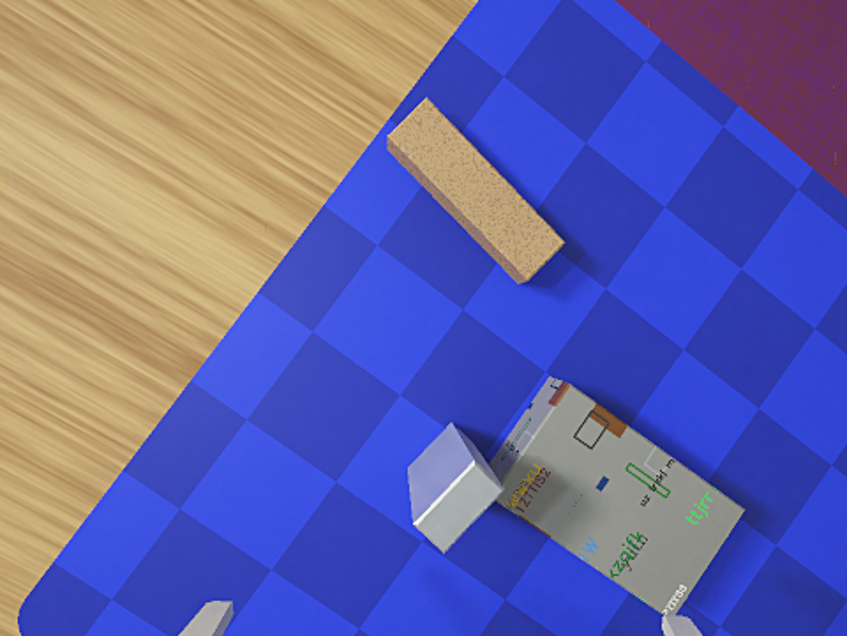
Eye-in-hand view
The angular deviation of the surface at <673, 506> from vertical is 90 degrees.
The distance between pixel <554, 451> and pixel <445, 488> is 5.7 cm.
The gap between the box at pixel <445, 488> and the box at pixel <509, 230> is 6.3 cm.
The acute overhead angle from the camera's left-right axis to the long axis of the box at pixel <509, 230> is 45 degrees.
